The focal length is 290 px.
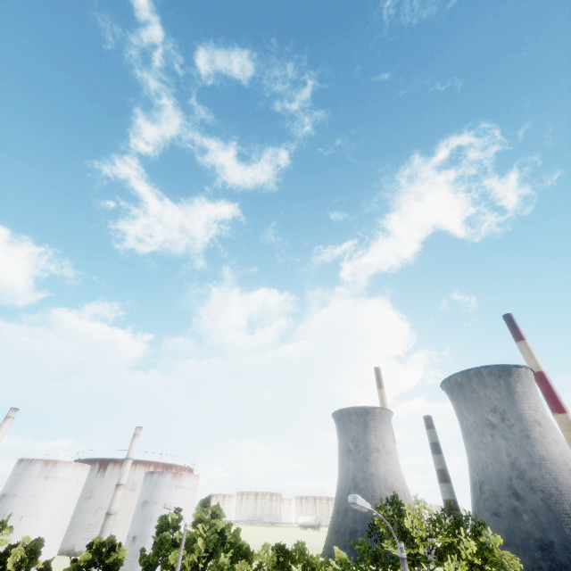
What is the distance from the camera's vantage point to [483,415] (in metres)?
75.8

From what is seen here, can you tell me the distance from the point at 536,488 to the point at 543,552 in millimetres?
11262

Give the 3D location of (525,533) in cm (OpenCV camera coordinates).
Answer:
(4877, 5022, 5791)

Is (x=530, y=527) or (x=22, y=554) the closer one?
(x=22, y=554)

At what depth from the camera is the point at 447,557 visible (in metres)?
13.1

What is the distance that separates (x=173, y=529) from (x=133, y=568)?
3182 centimetres

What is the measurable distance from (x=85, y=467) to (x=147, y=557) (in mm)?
34531

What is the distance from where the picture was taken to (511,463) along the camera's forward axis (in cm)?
6662

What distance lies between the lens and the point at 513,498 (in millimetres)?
62781

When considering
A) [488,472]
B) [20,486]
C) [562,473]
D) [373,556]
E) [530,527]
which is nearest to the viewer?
[373,556]

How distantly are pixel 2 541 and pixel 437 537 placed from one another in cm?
4683

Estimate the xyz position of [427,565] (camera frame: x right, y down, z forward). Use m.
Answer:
(6.86, 13.48, 13.76)

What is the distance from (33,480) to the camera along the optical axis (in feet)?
174

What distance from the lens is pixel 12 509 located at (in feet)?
165

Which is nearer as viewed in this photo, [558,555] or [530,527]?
[558,555]

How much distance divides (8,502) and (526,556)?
9754cm

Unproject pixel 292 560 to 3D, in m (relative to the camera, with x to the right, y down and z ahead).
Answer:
(0.55, 22.46, 23.30)

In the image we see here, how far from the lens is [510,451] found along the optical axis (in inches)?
2685

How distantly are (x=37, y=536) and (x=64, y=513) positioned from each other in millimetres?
4726

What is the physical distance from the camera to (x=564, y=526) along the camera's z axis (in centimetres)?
5572

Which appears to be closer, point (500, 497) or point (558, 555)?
point (558, 555)

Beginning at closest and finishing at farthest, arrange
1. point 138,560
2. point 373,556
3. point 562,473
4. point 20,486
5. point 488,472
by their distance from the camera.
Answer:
point 373,556, point 138,560, point 20,486, point 562,473, point 488,472

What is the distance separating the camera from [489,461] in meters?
70.2
